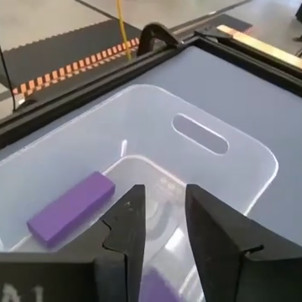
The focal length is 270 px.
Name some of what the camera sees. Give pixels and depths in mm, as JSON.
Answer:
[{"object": "purple bar", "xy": [71, 208], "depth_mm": 211}]

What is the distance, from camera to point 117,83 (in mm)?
364

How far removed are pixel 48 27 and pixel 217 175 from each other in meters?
2.45

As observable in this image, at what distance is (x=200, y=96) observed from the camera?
399mm

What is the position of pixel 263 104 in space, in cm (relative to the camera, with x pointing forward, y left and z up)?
(41.7, -17.0, 7.0)

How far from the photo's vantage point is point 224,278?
0.07 meters

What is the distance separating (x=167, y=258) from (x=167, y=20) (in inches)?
120.05

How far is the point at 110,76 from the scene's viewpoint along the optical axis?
359 mm

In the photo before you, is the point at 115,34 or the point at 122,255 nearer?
the point at 122,255

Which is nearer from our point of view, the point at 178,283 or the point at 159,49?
the point at 178,283

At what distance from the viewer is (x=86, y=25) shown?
2.42 metres

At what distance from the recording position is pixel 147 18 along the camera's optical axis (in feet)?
9.27

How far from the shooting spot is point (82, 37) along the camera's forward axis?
224.6cm

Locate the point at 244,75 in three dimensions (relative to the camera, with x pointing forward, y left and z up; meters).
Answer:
(0.471, -0.159, 0.130)

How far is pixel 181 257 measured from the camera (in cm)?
22.2

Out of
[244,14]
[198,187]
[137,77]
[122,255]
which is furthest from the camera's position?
[244,14]

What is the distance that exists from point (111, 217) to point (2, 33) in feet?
8.11

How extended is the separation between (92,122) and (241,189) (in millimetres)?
138
